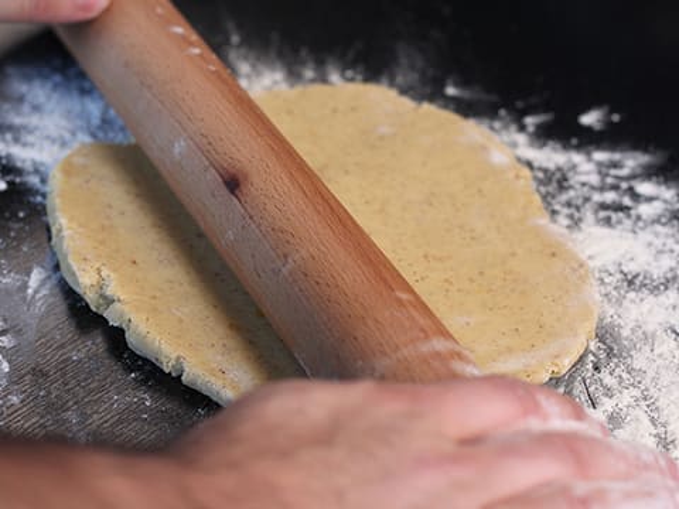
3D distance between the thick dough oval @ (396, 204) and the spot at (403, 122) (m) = 0.077
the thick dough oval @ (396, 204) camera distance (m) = 0.735
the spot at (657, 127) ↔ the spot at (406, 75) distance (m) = 0.137
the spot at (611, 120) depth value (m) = 0.836
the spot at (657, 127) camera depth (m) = 0.833
